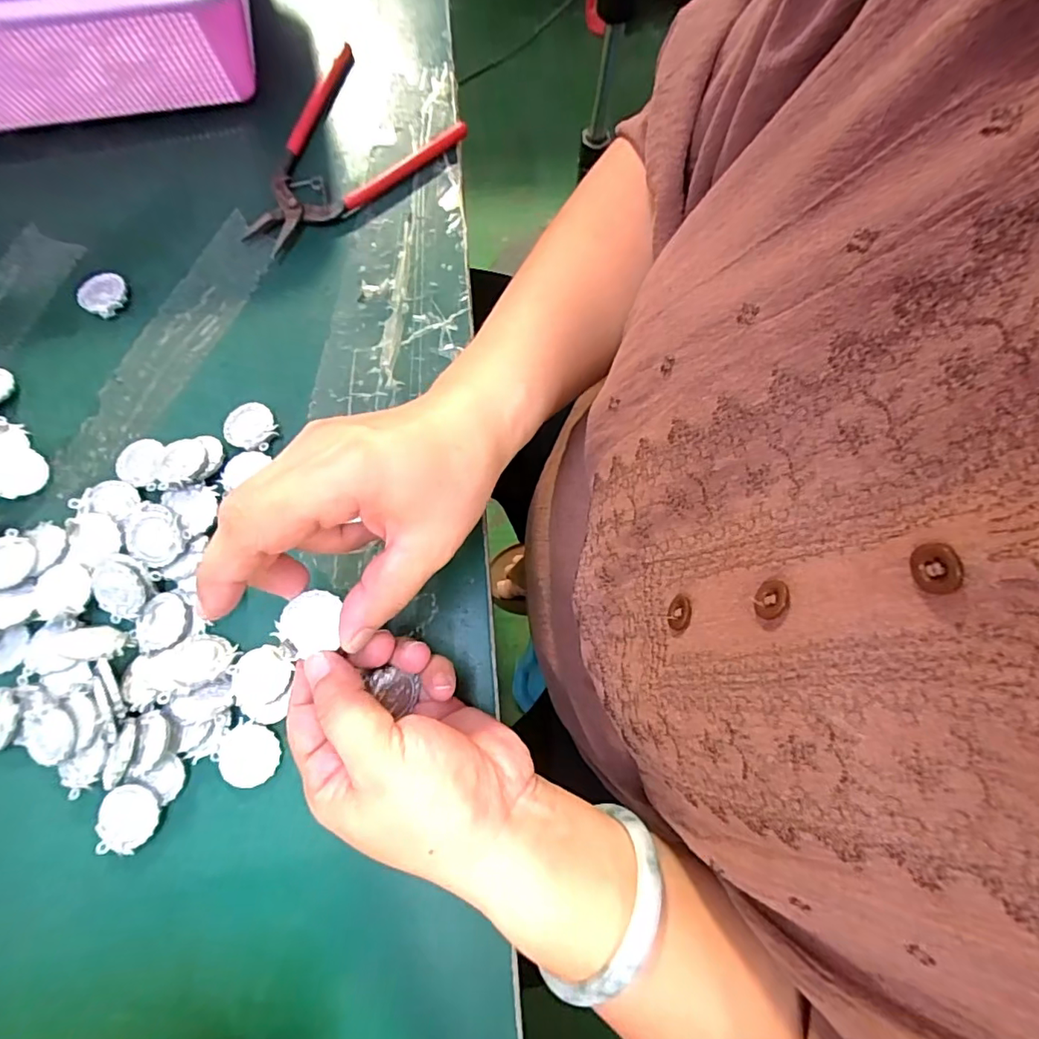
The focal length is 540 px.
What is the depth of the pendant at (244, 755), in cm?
26.0
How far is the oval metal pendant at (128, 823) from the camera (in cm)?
25.3
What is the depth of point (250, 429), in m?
0.300
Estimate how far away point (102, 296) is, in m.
0.321
